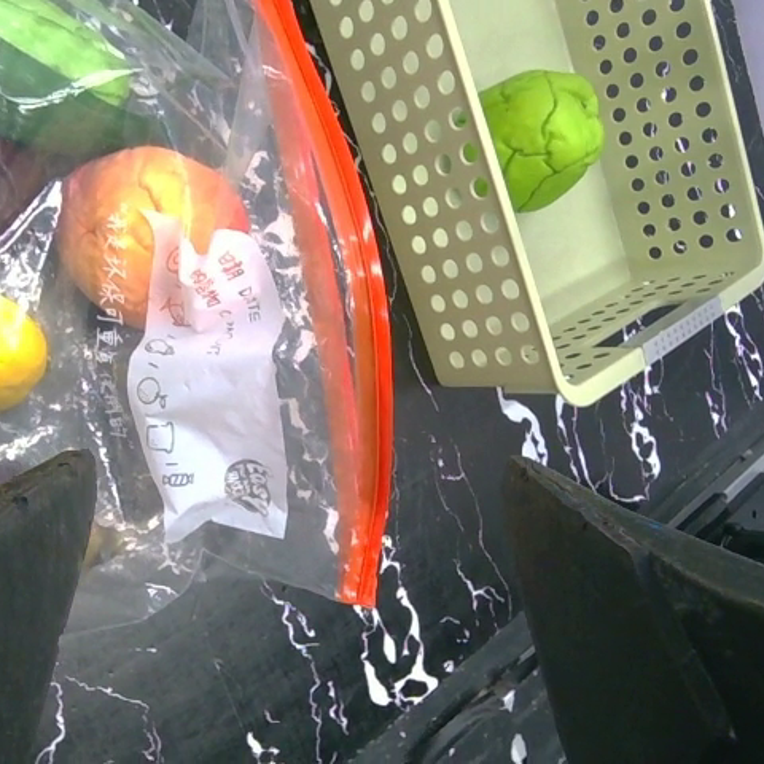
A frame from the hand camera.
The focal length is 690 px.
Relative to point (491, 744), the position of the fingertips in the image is higher.
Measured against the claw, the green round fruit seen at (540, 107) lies right.
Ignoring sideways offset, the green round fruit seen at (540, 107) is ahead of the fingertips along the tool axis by 0.23 meters.
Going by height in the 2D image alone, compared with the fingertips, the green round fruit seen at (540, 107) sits higher.
